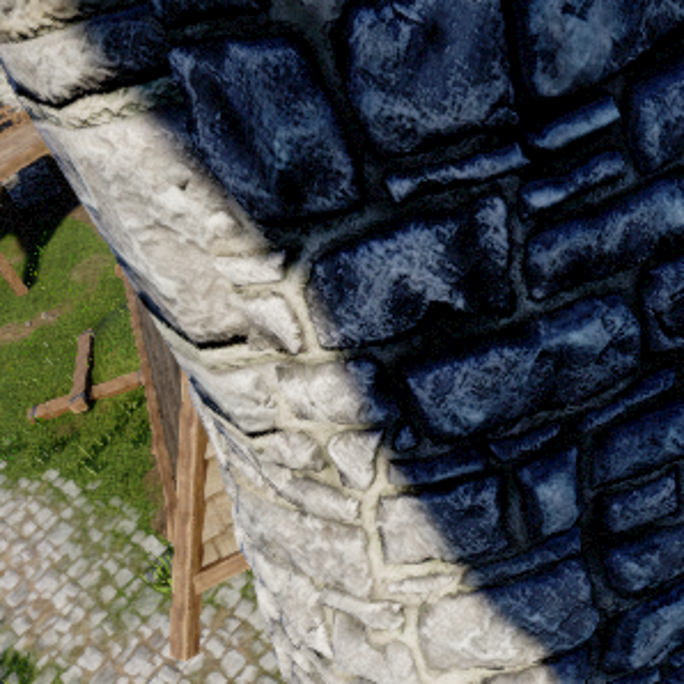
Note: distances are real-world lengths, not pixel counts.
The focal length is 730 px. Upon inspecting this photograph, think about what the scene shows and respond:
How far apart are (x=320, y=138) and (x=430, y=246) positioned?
1.38 feet

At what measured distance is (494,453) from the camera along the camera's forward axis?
7.92ft

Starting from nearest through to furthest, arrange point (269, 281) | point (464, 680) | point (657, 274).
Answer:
point (269, 281), point (657, 274), point (464, 680)

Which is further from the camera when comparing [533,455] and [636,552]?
[636,552]

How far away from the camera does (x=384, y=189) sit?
1.96m

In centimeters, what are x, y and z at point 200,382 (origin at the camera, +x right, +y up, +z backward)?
(-50, -15, -260)

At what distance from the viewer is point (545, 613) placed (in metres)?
2.79

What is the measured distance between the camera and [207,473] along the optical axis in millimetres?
4991

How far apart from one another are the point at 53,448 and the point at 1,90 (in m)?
13.8

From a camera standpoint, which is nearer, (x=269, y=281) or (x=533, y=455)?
(x=269, y=281)

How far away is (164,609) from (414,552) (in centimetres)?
917

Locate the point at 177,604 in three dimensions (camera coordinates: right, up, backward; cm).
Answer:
(-112, -180, -492)

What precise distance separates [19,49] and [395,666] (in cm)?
255

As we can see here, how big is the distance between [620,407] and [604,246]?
0.62 meters

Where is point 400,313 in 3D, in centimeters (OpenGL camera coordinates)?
(17, 8, -212)

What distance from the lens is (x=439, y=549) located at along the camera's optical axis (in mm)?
2582

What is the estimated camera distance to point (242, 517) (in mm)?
3096

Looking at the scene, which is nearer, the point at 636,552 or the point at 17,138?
the point at 636,552

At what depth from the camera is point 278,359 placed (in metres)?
2.35

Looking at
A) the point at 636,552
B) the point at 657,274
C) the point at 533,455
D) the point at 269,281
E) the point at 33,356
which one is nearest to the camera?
the point at 269,281

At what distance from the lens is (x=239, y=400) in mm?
2470

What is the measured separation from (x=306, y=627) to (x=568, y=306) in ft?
6.34

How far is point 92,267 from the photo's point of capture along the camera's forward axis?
67.6 ft
